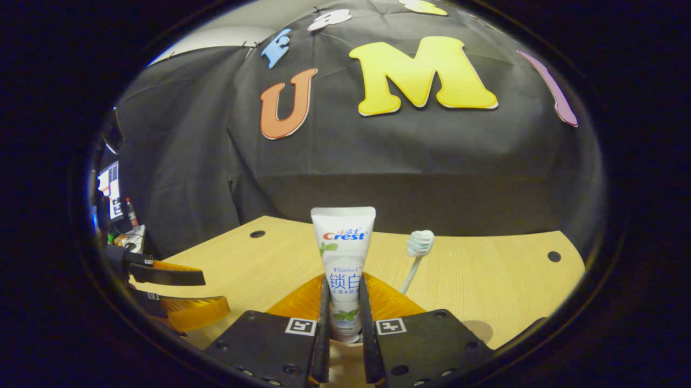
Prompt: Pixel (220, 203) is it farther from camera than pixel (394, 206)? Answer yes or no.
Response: Yes.

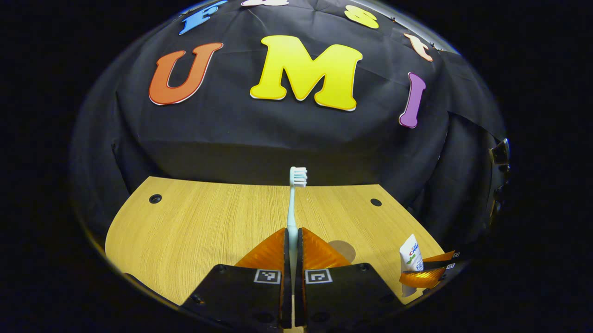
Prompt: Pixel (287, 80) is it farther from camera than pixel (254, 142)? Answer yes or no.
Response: No.

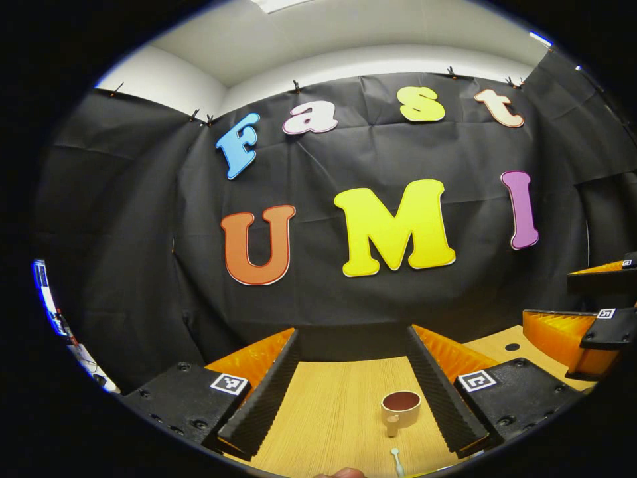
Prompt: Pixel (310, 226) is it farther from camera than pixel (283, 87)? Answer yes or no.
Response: No.

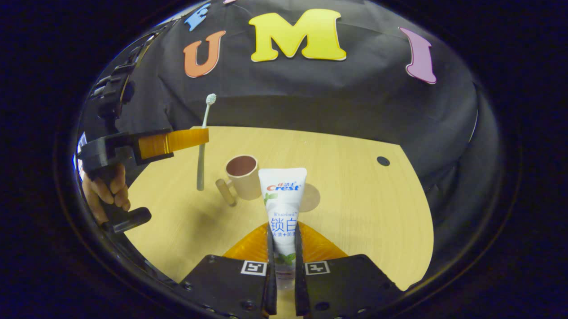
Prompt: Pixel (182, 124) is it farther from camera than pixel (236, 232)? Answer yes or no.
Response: Yes.

